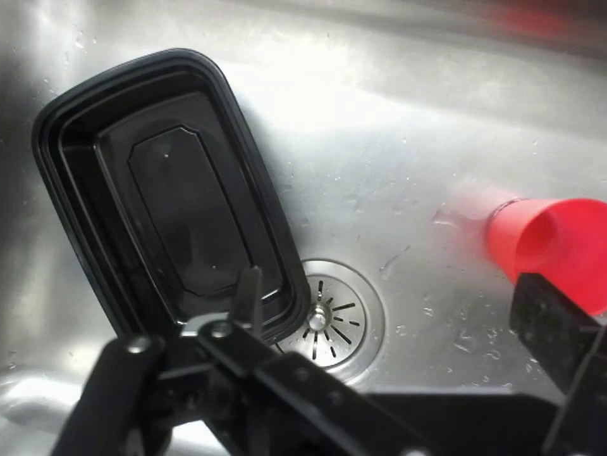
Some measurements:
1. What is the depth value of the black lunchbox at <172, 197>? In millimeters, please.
I'd estimate 367 millimeters.
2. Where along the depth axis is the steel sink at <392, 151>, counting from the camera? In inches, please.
It's roughly 13.8 inches from the lens.
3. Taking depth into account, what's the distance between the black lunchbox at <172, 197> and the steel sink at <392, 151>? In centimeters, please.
Roughly 17.5 centimeters.
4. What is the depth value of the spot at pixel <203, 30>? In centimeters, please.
Approximately 34.5 centimeters.
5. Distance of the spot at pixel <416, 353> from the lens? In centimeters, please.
Approximately 37.9 centimeters.
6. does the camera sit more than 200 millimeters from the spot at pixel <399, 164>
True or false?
true
